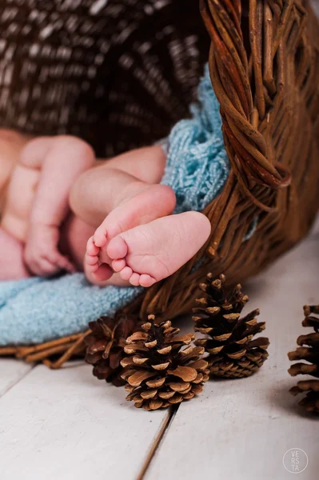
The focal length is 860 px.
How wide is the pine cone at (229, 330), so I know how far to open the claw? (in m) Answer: I'd say 0.048 m.
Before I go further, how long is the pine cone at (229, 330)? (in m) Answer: Roughly 0.073 m at its longest.
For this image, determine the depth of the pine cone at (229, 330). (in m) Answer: It's about 0.571 m away.
